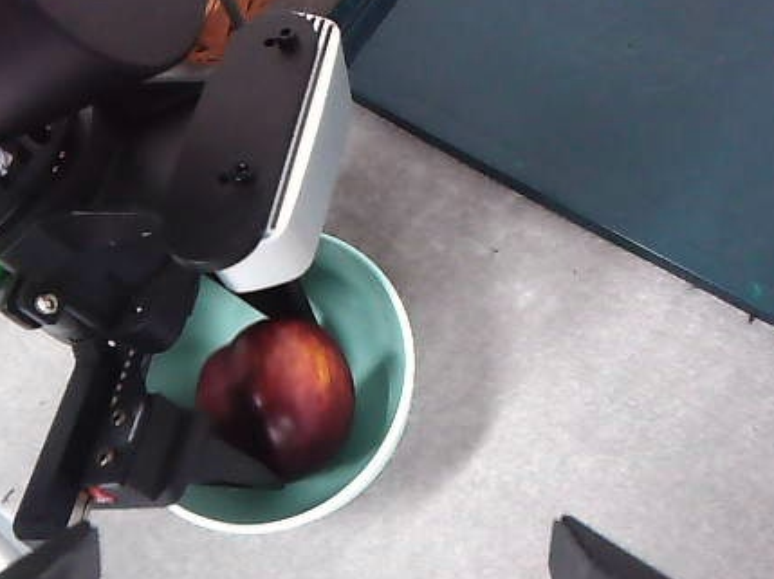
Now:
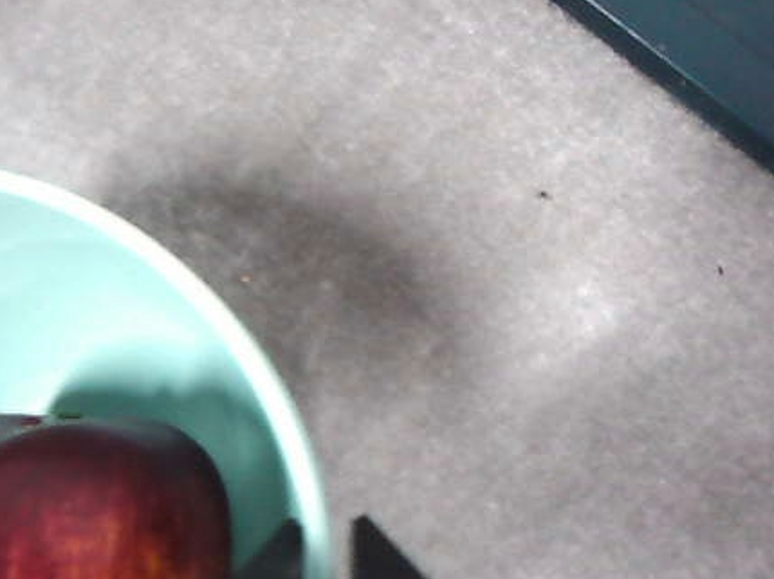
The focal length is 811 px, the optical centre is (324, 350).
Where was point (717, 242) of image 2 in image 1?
[571, 260]
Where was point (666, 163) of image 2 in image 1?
[546, 232]
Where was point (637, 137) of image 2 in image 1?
[532, 224]
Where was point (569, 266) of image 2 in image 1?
[510, 277]
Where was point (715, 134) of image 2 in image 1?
[564, 219]
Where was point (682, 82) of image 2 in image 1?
[546, 199]
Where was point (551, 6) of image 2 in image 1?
[490, 178]
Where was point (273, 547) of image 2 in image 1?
on the gripper
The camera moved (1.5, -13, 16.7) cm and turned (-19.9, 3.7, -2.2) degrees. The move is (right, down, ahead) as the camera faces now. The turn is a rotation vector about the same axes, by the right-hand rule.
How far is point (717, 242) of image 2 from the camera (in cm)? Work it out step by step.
In image 1: (571, 260)
Lens distortion: small
Corrected for the turn = (571, 260) rotated by (19.9, -3.7, 2.2) degrees = (546, -35)
Shift in y = -35 - 242 = -277 px
Pixels from centre = -35 - 350 = -385 px
Depth = (focal length × move down - pixels from centre × move ahead) / shift = (811 × (-13) - (-385) × 16.7) / (-277) = (-10543 - (-6429.5)) / (-277) = -4113.5 / (-277) = 14.9 cm
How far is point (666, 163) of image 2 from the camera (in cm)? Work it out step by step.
In image 1: (546, 232)
Lens distortion: small
Corrected for the turn = (546, 232) rotated by (19.9, -3.7, 2.2) degrees = (524, -70)
Shift in y = -70 - 163 = -233 px
Pixels from centre = -70 - 350 = -420 px
Depth = (focal length × move down - pixels from centre × move ahead) / shift = (811 × (-13) - (-420) × 16.7) / (-233) = (-10543 - (-7014)) / (-233) = -3529 / (-233) = 15.1 cm
